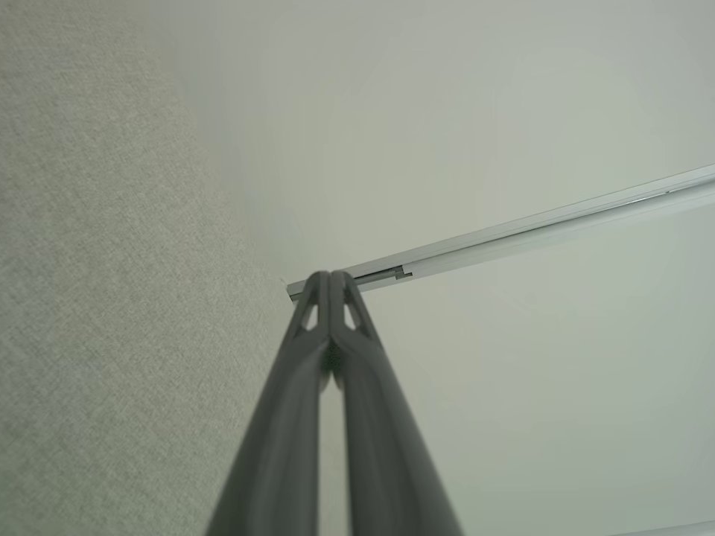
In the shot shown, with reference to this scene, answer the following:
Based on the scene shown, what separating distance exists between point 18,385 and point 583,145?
2.438ft

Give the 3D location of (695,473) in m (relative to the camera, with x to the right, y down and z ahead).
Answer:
(0.800, 0.486, 0.859)

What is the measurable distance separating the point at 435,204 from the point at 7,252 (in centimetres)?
61.1

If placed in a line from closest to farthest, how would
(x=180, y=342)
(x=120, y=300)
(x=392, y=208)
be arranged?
1. (x=120, y=300)
2. (x=180, y=342)
3. (x=392, y=208)

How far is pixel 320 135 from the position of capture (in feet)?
2.05

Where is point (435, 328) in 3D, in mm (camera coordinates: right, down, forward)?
(167, 130, 788)

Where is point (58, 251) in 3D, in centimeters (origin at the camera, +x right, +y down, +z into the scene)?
(-14.4, -0.8, 16.5)

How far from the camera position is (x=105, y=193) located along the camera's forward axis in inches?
7.91

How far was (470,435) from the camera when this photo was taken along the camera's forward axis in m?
0.92

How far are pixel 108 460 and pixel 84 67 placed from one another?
0.23m

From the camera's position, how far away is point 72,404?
6.07 inches

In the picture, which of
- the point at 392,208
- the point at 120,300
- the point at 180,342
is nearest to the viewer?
the point at 120,300

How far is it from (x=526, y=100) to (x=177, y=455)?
65.6 centimetres

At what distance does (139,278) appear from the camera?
0.688 feet

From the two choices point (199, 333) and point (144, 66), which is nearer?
point (199, 333)

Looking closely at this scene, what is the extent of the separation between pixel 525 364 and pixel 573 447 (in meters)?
0.30

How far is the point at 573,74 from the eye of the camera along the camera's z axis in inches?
22.18

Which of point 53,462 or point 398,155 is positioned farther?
point 398,155

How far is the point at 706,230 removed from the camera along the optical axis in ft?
2.15

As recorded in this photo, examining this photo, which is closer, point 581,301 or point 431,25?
point 431,25

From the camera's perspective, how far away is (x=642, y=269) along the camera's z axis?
695 millimetres

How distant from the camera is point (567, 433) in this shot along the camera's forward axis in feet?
2.91

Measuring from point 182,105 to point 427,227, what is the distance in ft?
1.57
